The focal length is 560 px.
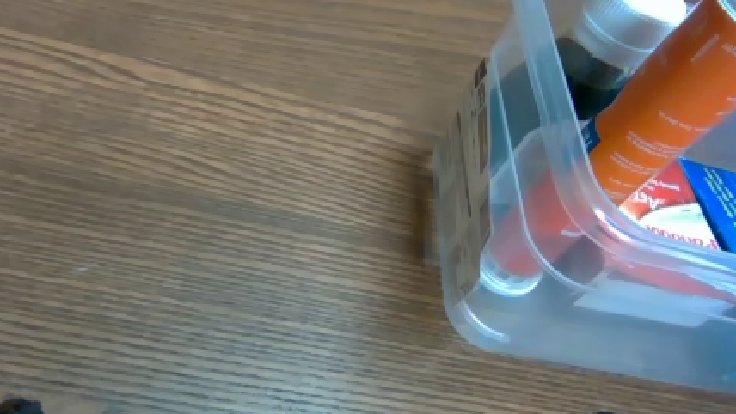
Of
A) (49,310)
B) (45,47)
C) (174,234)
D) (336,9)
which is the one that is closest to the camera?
(49,310)

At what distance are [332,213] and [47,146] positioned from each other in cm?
12.1

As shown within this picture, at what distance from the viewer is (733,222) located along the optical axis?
11.15 inches

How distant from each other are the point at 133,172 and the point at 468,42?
22.8 centimetres

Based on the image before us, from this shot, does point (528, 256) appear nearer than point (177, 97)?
Yes

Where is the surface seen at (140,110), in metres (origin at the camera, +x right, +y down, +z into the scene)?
(-0.101, -0.043, 0.241)

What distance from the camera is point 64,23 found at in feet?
0.84

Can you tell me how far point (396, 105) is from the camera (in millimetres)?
303

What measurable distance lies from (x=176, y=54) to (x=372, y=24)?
12.1 centimetres

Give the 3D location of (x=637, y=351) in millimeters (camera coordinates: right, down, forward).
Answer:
(105, 57, 227)

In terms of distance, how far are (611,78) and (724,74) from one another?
0.06 m

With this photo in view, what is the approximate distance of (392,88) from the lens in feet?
1.02

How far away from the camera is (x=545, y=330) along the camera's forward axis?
210mm

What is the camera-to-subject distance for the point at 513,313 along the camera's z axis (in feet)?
0.67

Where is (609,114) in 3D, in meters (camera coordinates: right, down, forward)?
(0.075, -0.029, 0.185)

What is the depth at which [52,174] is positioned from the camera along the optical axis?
0.21m

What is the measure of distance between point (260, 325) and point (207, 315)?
0.066 feet

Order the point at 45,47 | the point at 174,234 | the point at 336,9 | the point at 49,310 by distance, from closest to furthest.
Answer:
the point at 49,310
the point at 174,234
the point at 45,47
the point at 336,9

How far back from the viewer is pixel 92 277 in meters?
0.19

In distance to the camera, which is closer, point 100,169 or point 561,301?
point 561,301

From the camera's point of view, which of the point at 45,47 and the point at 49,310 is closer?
the point at 49,310

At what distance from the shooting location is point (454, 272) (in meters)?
0.23

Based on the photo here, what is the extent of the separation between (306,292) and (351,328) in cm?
2.3
